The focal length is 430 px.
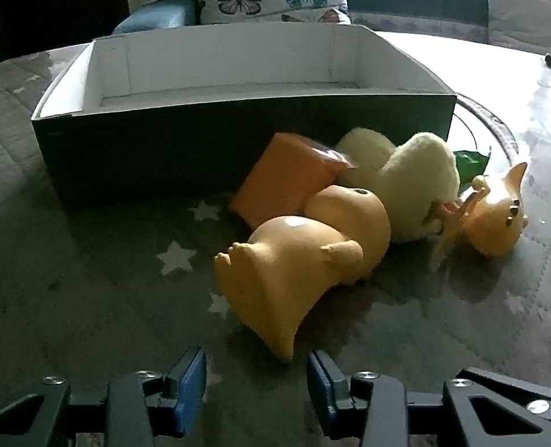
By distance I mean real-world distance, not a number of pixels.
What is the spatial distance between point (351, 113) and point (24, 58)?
2.128 ft

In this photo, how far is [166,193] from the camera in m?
0.276

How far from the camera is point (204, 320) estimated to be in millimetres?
206

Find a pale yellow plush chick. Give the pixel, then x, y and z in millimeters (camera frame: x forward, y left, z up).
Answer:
(416, 184), at (217, -74, 21)

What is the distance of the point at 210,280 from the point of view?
0.226 m

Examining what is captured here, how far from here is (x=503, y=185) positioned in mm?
239

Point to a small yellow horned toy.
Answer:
[499, 212]

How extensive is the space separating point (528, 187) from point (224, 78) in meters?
0.304

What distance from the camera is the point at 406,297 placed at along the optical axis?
8.56 inches

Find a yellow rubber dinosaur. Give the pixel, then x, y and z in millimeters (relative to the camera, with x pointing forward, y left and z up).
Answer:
(301, 264), at (173, -11, -17)

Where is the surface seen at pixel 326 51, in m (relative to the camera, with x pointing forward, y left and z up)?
(0.417, -0.054, 0.179)

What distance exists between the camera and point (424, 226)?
0.727ft

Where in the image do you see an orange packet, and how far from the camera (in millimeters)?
[284,184], 231 millimeters

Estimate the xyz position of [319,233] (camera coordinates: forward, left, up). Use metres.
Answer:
(0.181, -0.019, -0.004)

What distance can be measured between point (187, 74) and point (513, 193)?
320mm

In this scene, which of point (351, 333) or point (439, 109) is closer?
point (351, 333)

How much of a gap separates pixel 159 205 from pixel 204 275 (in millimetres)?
73

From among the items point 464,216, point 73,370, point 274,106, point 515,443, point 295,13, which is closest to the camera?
point 515,443

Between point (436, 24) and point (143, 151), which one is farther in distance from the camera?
point (436, 24)

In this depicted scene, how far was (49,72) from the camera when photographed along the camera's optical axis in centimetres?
52.7

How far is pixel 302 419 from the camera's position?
165mm
